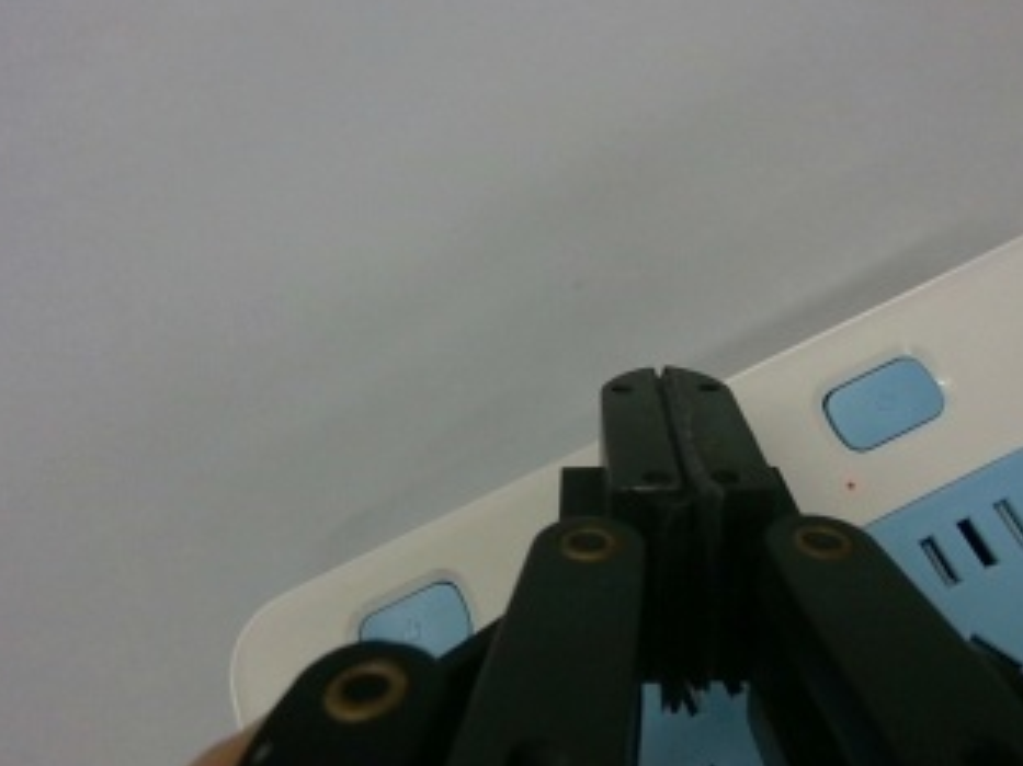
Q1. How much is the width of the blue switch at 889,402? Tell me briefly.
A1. Width-wise, the blue switch at 889,402 comes in at 12 millimeters.

